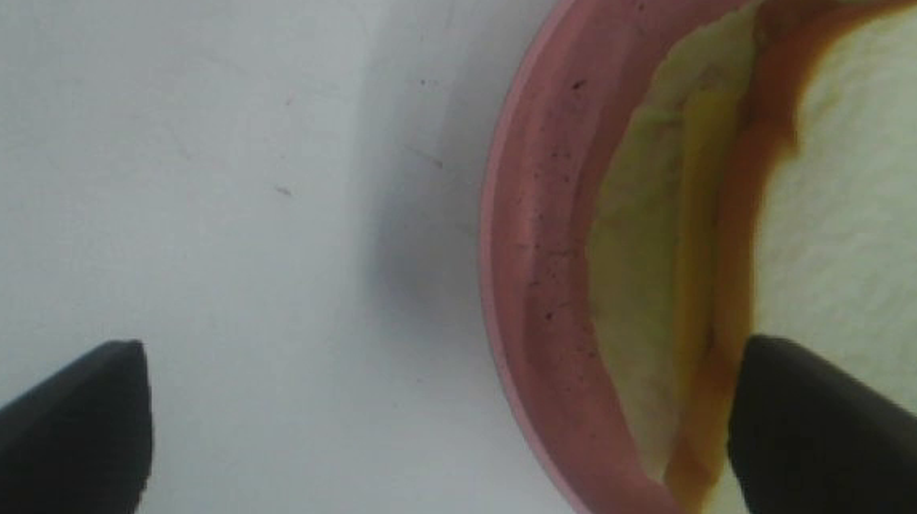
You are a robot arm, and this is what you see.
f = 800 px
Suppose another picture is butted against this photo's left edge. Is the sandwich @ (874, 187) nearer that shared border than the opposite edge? No.
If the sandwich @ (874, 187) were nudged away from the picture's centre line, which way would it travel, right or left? Right.
